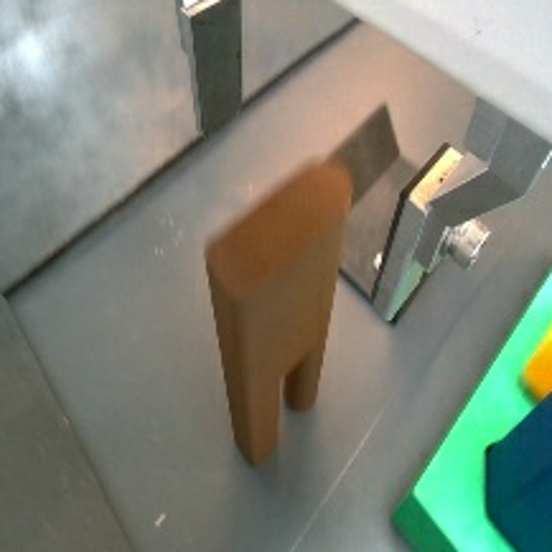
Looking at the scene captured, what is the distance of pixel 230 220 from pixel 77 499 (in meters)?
0.197

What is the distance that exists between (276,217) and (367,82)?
340mm

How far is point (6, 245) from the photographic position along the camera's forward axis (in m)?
0.306

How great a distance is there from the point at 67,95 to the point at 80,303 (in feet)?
0.432

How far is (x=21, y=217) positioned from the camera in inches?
12.22

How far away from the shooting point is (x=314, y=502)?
9.82 inches

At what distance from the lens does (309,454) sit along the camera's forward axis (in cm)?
26.2

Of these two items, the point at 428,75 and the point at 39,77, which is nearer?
the point at 39,77

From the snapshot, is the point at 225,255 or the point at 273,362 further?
the point at 273,362

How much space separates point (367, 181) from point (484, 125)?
272 mm

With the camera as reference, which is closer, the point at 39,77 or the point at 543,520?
the point at 543,520

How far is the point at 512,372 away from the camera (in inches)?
9.21

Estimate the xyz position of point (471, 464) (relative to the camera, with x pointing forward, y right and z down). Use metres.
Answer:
(0.211, 0.104, 0.075)

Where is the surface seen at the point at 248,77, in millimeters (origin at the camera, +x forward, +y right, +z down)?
(410, -29, -154)

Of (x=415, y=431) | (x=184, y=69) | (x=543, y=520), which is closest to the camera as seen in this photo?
(x=543, y=520)

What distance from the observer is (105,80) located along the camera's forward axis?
1.118 ft

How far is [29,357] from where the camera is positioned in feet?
0.910

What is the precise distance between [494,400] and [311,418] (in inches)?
4.41

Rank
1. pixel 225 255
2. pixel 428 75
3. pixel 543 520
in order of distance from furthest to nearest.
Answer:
pixel 428 75 → pixel 543 520 → pixel 225 255

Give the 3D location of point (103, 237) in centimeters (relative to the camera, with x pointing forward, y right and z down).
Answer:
(34.1, -14.9, -2.5)

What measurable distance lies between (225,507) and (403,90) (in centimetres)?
36.5

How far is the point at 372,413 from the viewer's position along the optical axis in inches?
10.84

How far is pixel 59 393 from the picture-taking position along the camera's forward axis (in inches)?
10.95
